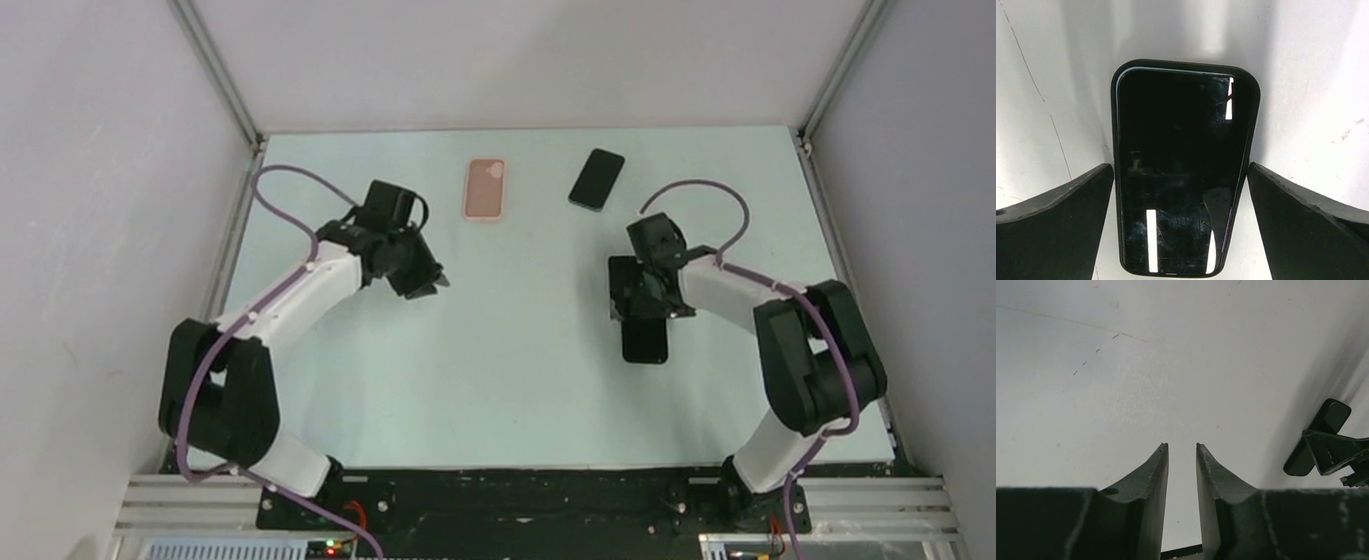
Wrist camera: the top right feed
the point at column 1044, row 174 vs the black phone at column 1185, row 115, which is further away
The point at column 1044, row 174, it's more distant.

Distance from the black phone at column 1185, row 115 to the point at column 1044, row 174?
Roughly 10.4 centimeters in a straight line.

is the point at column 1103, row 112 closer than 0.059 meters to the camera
No.

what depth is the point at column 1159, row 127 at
About 13.5 centimeters.

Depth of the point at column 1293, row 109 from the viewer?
Somewhere near 14.5 centimeters.

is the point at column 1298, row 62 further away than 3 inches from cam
Yes.

